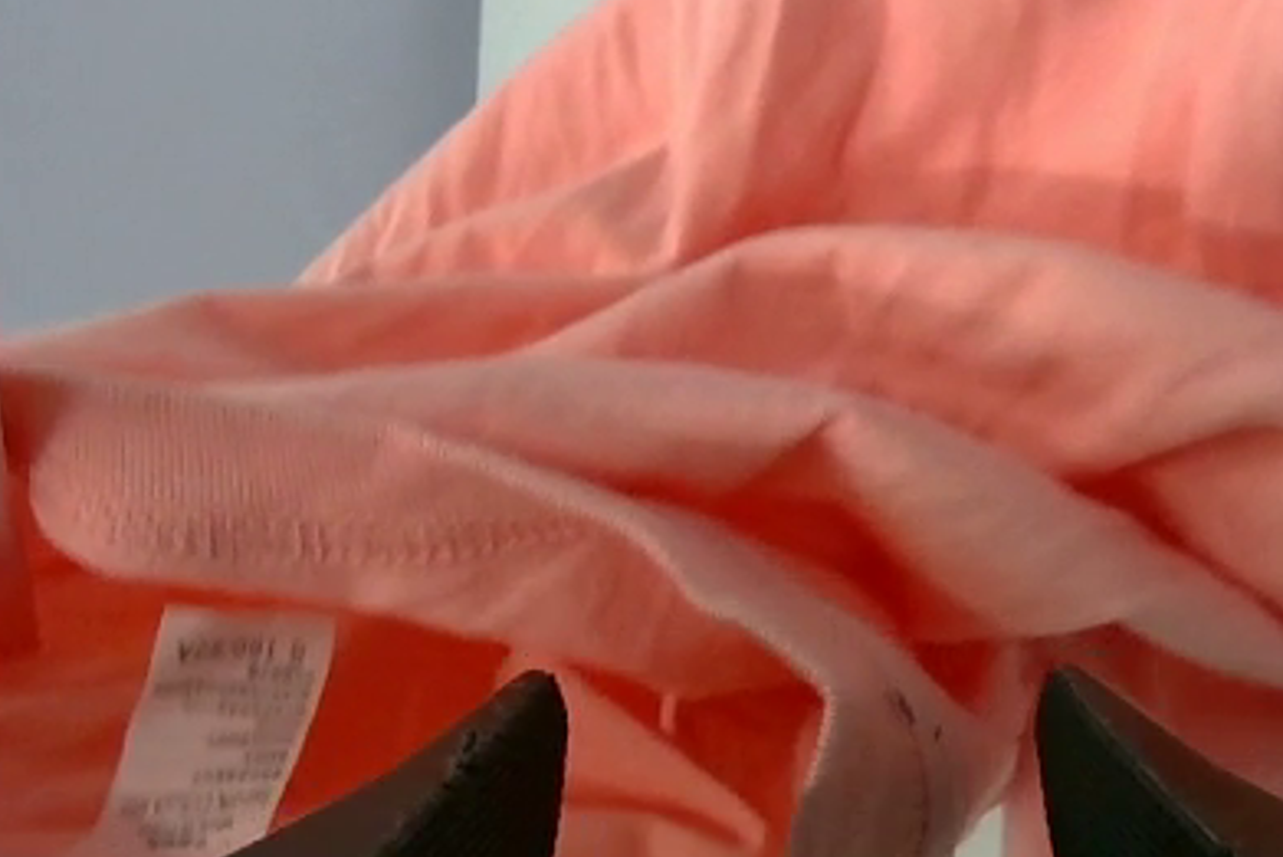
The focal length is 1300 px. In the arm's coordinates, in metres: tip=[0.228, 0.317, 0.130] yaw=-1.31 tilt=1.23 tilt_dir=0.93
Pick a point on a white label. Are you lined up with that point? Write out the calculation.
White label: at (218, 730)
Spot straight below the gripper: (805, 674)
Gap right in the picture ≈ -0.038 m
Gap up in the picture ≈ -0.007 m
Picture right, in the arm's axes = (cos(yaw), sin(yaw)) = (cos(-1.31), sin(-1.31)) = (0.258, -0.966)
Picture up, in the arm's axes = (-sin(yaw), cos(yaw)) = (0.966, 0.258)
Move = gap right × picture right + gap up × picture up = -0.038 × (0.258, -0.966) + (-0.007) × (0.966, 0.258) = (-0.017, 0.035) m
Goal = tip + move = (0.228, 0.317) + (-0.017, 0.035) = (0.211, 0.352) m
Distance to move = √((-0.017)² + 0.035²) = 0.039 m
Lined up (within 0.02 m)? 0.039 ≥ 0.02, so no
